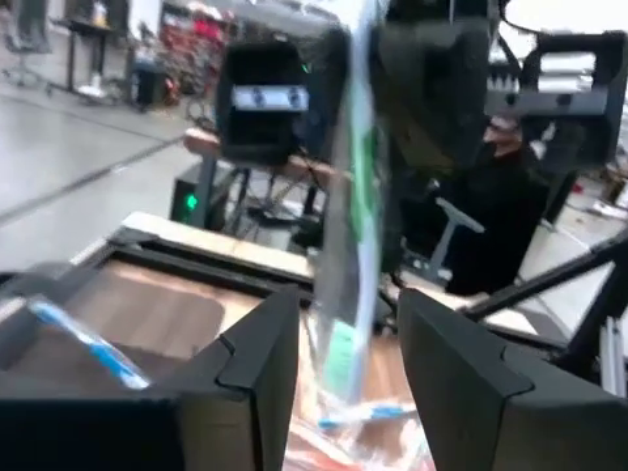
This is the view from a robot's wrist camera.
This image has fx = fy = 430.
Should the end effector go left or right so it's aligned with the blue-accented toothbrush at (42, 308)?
left
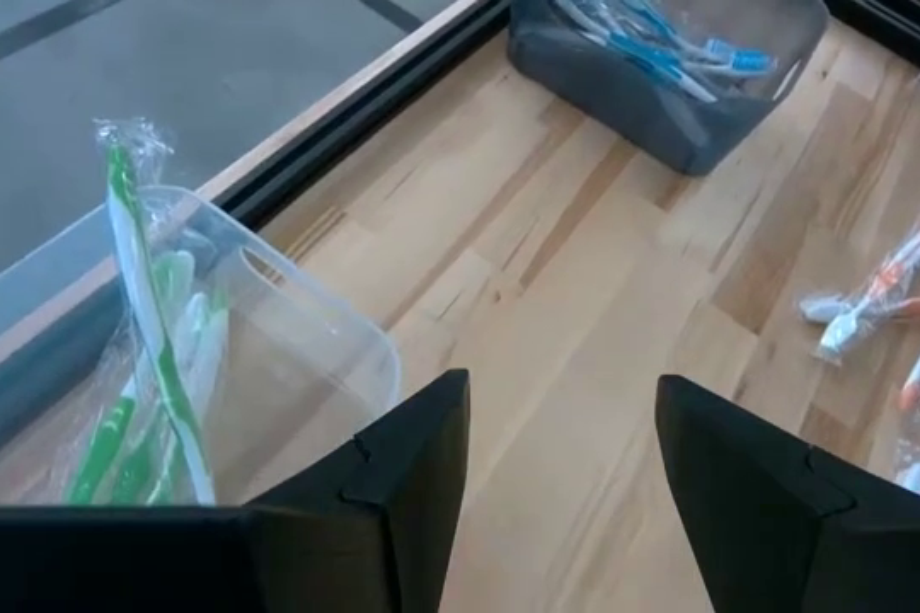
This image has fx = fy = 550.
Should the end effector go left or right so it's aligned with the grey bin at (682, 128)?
right
